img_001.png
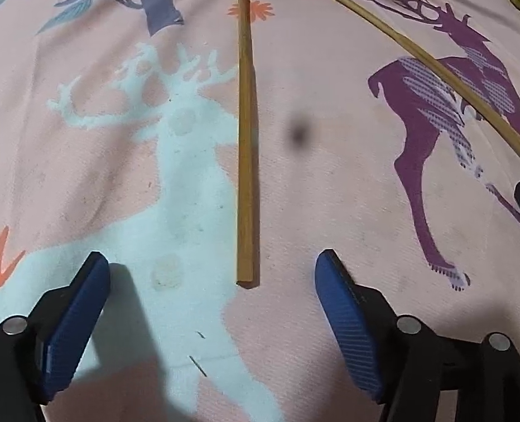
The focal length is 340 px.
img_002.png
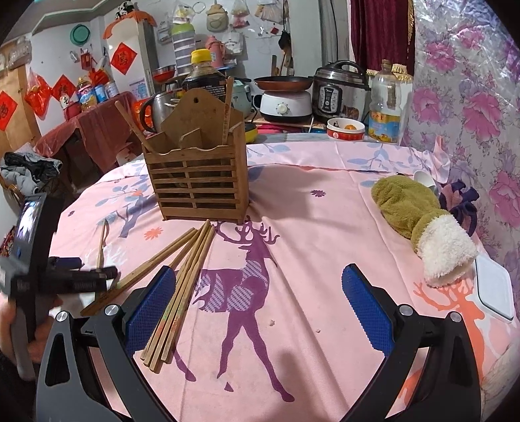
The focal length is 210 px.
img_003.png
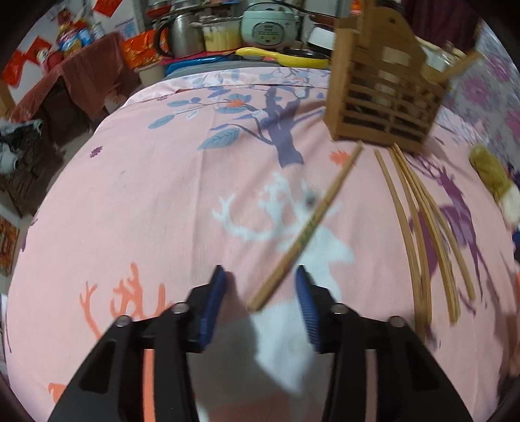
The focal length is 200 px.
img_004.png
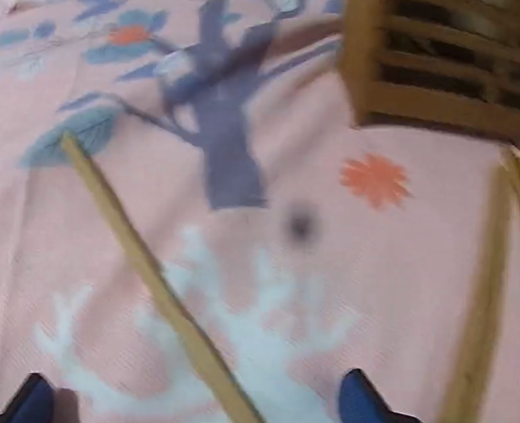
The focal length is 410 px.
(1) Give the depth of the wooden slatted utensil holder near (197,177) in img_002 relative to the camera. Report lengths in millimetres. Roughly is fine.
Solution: 274 mm, roughly.
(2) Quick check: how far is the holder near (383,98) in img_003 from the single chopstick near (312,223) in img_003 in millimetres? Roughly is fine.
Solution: The distance is about 170 mm.
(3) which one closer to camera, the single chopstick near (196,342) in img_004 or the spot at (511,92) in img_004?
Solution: The single chopstick near (196,342) in img_004 is nearer the lens.
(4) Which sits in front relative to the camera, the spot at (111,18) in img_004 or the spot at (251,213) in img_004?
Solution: The nearer one is the spot at (251,213) in img_004.
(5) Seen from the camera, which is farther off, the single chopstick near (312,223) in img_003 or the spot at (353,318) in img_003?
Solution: The single chopstick near (312,223) in img_003, I'd say.
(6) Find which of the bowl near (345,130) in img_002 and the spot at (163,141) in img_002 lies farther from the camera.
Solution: Farther: the bowl near (345,130) in img_002
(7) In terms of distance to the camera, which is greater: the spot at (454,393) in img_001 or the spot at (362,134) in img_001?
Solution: I think the spot at (362,134) in img_001.
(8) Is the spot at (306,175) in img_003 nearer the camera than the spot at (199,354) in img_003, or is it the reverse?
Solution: The closer one is the spot at (199,354) in img_003.
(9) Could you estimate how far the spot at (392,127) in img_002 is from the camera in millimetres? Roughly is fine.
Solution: That's 492 mm.
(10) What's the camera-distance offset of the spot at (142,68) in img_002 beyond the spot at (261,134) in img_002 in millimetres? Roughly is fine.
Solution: 888 mm.
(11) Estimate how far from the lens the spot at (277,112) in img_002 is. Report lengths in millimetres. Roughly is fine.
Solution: Its depth is about 754 mm.
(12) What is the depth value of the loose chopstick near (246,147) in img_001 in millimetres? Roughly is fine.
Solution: It's roughly 149 mm from the lens.
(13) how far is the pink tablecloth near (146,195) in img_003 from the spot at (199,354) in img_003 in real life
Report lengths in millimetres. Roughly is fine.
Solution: About 139 mm apart.
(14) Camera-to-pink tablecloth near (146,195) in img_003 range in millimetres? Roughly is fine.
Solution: That's 161 mm.
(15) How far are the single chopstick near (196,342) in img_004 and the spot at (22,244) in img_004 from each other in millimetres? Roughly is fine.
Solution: ~78 mm
